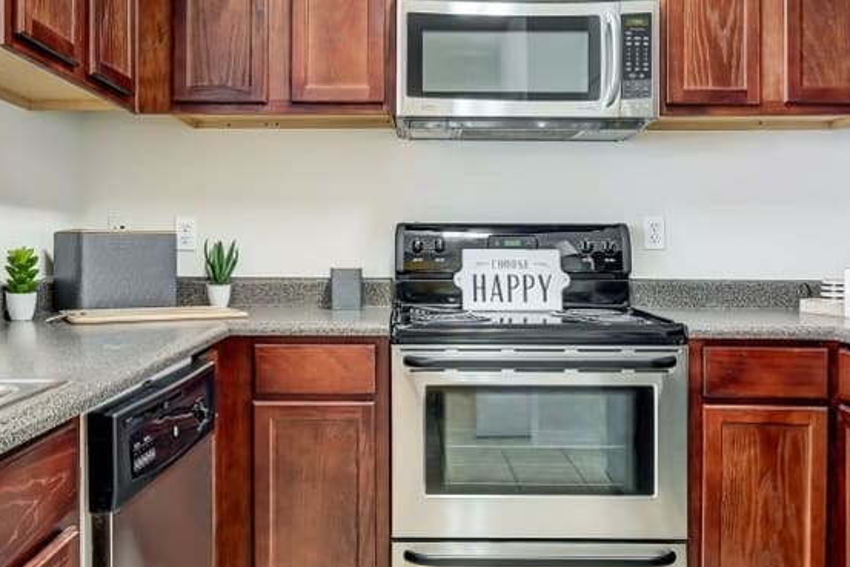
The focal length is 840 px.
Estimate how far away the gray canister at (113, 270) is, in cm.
243.8
